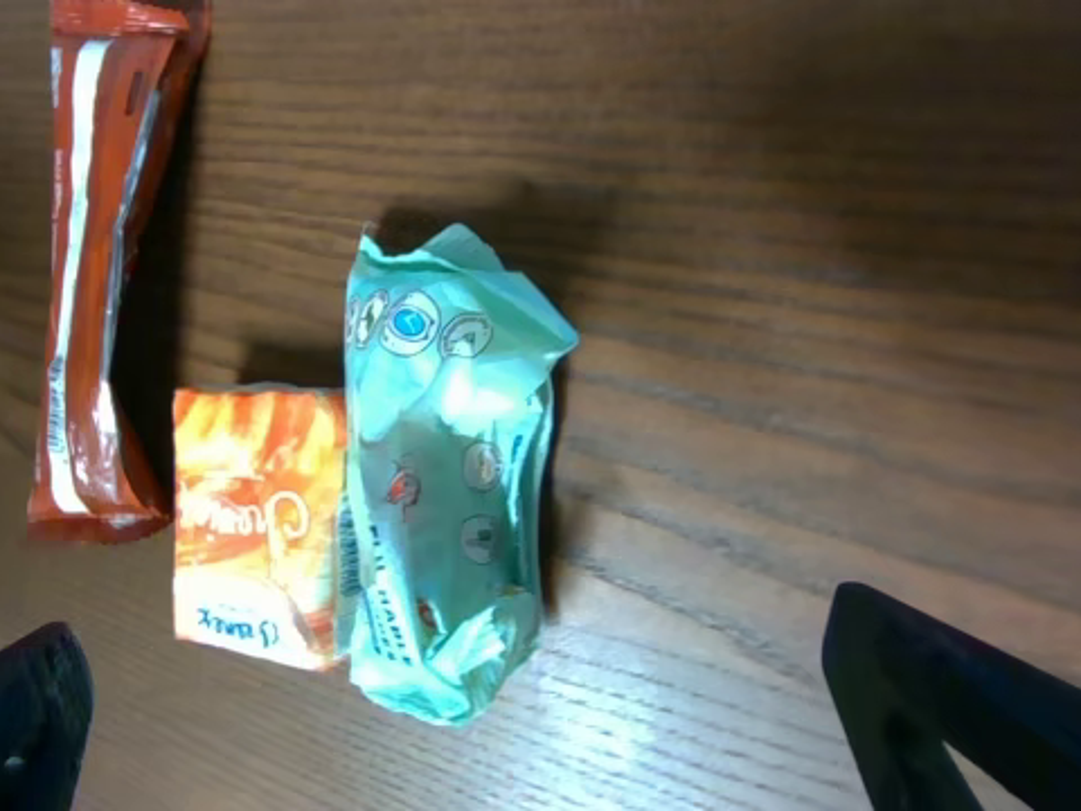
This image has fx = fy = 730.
What length does the packet @ (458, 336) have, in centimetres? Digits only. 11.0
how far away is the packet @ (458, 336) from the camera in this shot
I need it in centimetres. Digits only. 14.5
